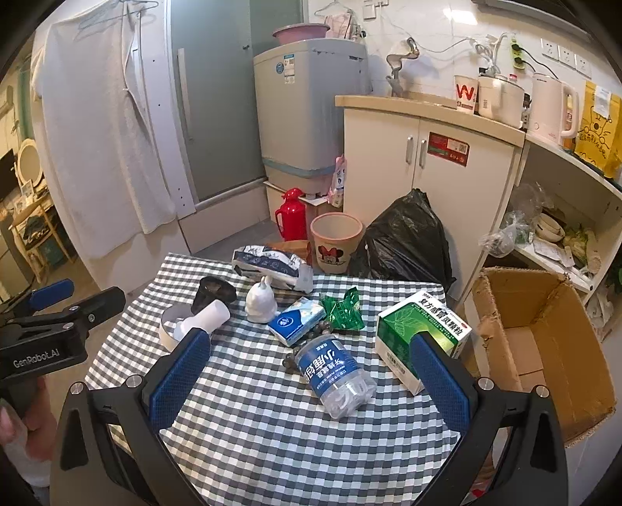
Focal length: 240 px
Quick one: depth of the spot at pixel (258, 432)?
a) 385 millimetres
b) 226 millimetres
b
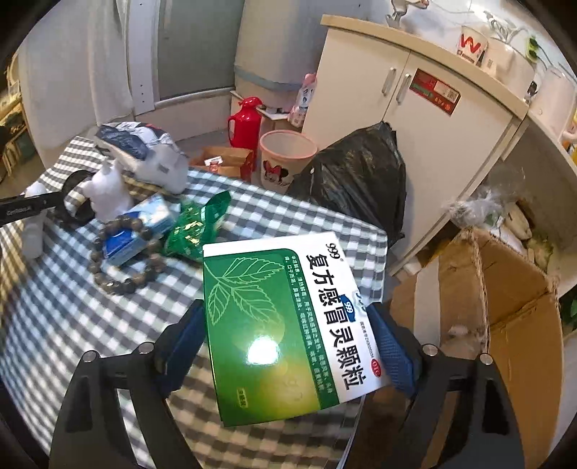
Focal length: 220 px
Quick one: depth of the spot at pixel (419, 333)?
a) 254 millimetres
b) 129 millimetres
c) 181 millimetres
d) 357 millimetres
b
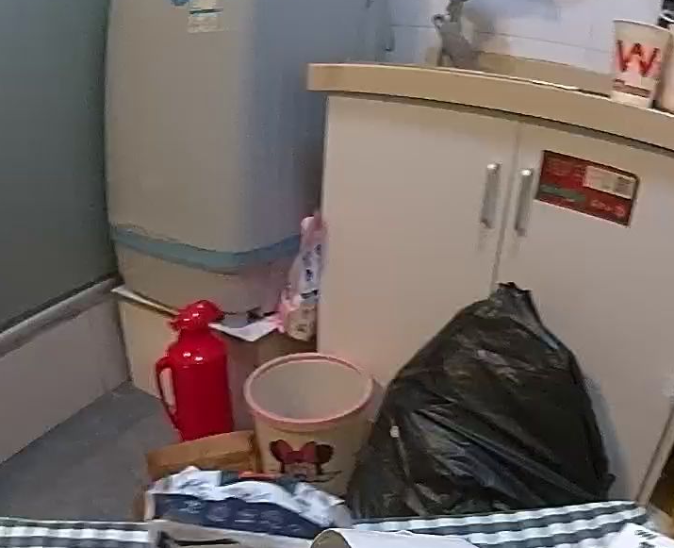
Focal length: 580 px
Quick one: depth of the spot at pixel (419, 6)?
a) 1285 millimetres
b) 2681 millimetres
a
